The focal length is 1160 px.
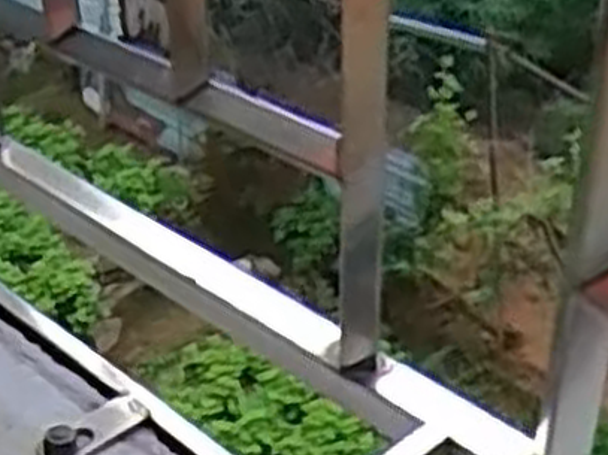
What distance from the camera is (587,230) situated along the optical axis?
42.0 cm

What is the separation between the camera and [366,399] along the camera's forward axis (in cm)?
55.5

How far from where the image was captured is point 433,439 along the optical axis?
514 millimetres

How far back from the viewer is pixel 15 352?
0.571 m

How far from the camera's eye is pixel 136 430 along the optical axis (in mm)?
521

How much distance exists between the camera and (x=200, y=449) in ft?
1.696

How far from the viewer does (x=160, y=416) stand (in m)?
0.530

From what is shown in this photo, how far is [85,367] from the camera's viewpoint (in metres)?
0.559

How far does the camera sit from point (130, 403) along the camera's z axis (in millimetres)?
533
